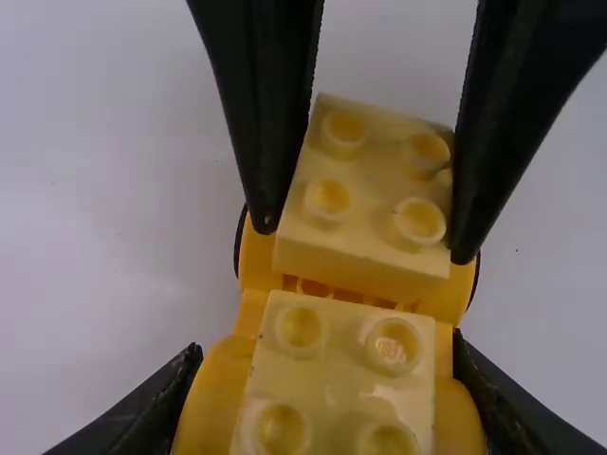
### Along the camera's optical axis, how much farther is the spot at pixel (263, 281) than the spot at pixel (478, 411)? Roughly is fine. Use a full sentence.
With the spot at pixel (478, 411) set to zero depth, the spot at pixel (263, 281) sits at 23 mm.

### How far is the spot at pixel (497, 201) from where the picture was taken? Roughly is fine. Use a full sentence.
The range from the camera to the spot at pixel (497, 201) is 64 mm.

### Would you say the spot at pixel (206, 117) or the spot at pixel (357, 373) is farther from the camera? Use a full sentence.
In terms of distance to the camera, between the spot at pixel (206, 117) and the spot at pixel (357, 373) the larger belongs to the spot at pixel (206, 117).

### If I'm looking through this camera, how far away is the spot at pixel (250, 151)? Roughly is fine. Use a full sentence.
In camera coordinates, the spot at pixel (250, 151) has a depth of 67 mm.

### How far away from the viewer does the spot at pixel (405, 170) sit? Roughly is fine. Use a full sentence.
From the viewpoint of this photo, the spot at pixel (405, 170) is 75 mm away.

